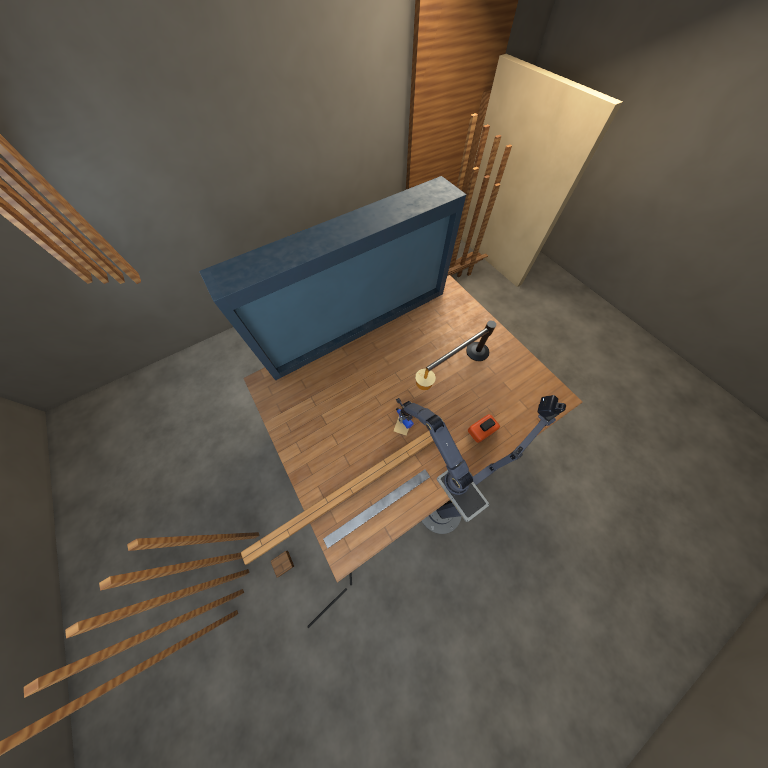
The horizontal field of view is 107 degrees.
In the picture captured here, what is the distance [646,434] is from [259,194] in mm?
4118

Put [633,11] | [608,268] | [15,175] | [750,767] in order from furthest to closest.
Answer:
[608,268] > [633,11] > [750,767] > [15,175]

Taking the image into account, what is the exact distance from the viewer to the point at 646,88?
229.5 cm

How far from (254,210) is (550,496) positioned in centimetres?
358.5

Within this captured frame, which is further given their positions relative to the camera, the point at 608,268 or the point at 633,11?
the point at 608,268

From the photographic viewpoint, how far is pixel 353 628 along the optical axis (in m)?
2.02

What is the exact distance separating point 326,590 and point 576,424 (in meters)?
2.63

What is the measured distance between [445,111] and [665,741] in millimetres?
4970

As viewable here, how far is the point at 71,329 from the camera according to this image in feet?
7.87

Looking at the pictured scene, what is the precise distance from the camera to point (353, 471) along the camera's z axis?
172.0 cm

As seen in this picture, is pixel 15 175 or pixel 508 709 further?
pixel 508 709

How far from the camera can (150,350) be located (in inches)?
115.57

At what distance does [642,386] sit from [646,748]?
8.830 ft

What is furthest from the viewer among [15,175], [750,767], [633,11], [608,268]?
[608,268]

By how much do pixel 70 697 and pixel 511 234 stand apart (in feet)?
17.68

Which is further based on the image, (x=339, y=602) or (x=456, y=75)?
(x=456, y=75)

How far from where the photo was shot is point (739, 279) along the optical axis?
7.783 feet

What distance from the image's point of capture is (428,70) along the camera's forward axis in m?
2.31

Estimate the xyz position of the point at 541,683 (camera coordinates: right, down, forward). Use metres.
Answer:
(1.057, 2.009, 1.874)

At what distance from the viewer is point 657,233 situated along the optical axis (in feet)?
8.78

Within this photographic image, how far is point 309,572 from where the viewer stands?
2.17 meters

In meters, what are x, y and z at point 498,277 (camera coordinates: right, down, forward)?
(1.464, -1.362, 3.572)

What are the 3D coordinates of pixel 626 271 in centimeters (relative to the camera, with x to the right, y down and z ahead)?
(264.2, -122.6, 304.3)
